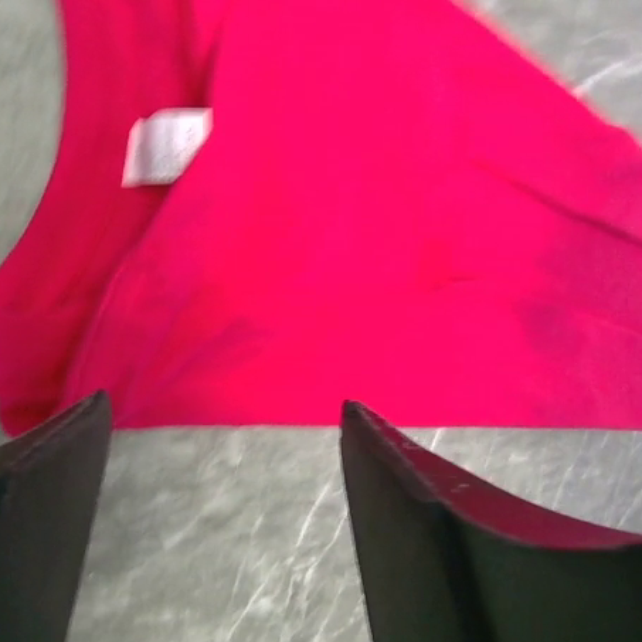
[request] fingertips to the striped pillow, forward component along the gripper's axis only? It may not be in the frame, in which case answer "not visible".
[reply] not visible
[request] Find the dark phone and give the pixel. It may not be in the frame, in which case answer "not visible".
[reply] not visible
